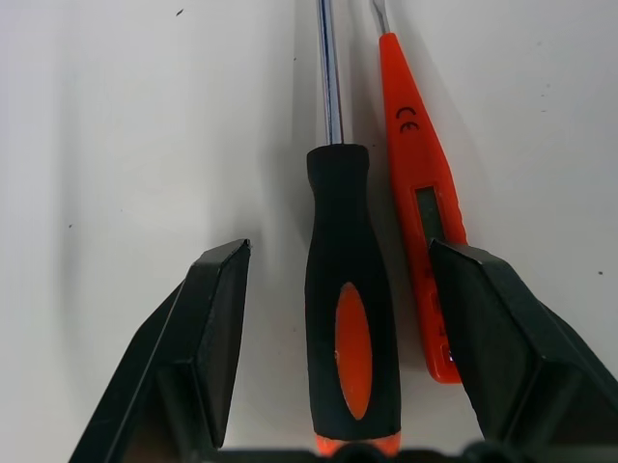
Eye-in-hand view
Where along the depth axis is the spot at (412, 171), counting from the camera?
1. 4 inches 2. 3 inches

1.

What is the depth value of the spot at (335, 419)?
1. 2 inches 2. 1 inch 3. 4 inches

3.

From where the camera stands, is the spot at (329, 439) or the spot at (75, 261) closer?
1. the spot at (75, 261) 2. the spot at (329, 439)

2.

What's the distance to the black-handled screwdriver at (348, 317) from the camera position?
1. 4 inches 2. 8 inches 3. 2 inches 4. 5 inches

1.

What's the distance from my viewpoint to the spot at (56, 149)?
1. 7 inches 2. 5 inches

2.

